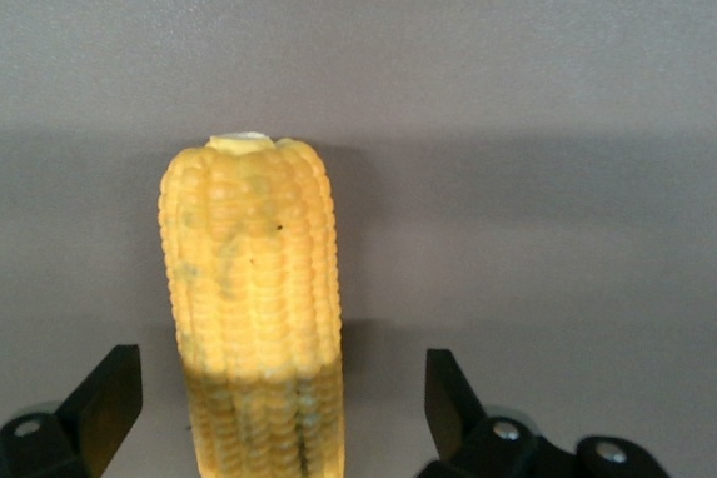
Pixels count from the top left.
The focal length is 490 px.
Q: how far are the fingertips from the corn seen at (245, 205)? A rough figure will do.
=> ~7 centimetres
